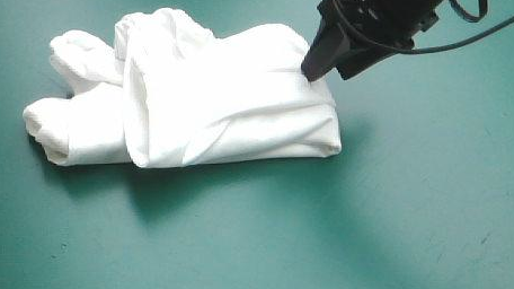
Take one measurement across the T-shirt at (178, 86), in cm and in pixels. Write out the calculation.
Physical size: about 14.6 cm
Edge pixels: (173, 9), (184, 166)
Size in pixels = sqrt((184 - 173)^2 + (166 - 9)^2) = 157 px
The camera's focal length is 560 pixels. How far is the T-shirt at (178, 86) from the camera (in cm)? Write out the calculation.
Depth = focal length * physical size / size in pixels = 560 * 14.6 / 157 = 52.1 cm
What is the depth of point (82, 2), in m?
0.632
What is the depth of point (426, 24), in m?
0.453
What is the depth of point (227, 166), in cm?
52.6
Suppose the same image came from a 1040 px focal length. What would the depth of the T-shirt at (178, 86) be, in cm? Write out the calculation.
Depth = focal length * physical size / size in pixels = 1040 * 14.6 / 157 = 96.7 cm
